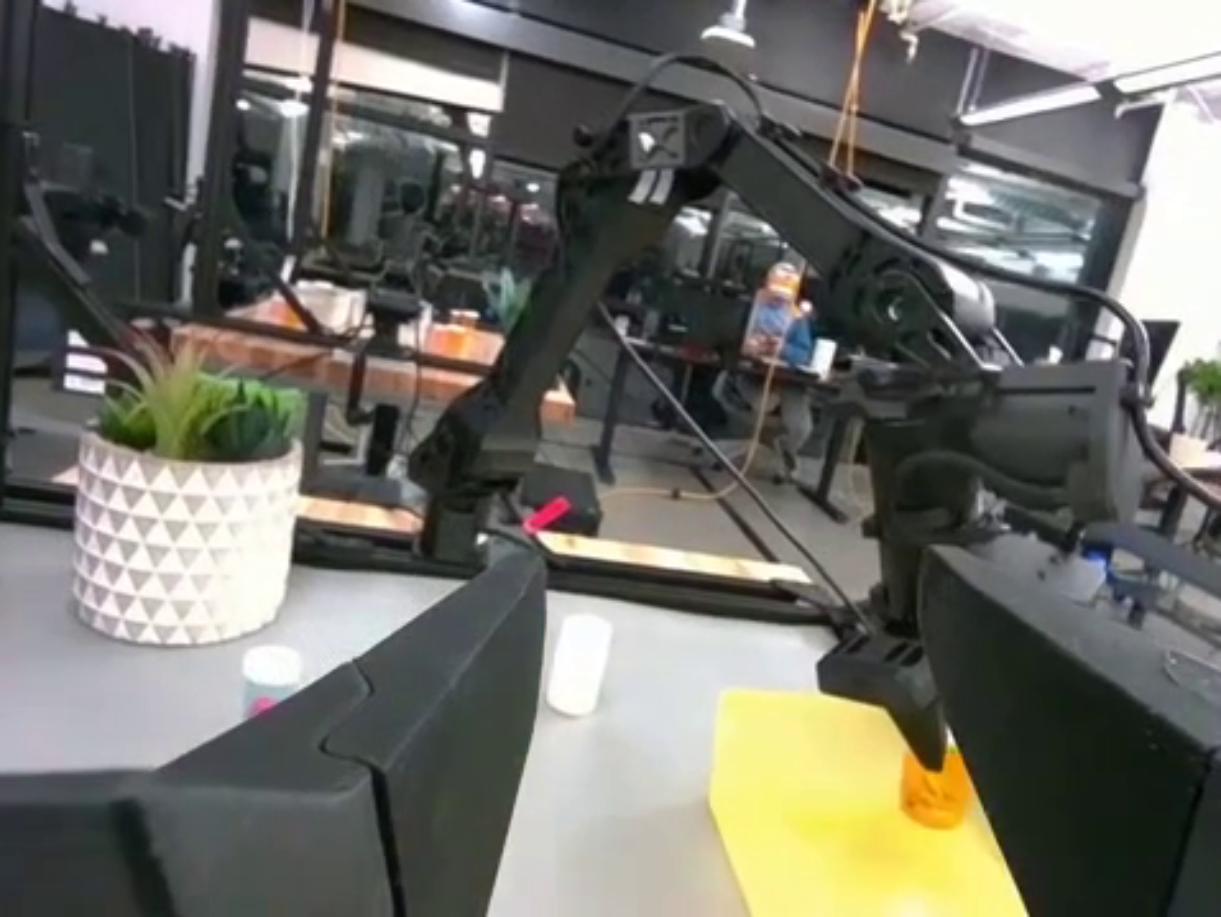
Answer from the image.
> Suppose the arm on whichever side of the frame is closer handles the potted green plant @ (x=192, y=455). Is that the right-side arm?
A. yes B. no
B
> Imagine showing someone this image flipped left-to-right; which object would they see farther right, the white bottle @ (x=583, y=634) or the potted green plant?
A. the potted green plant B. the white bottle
A
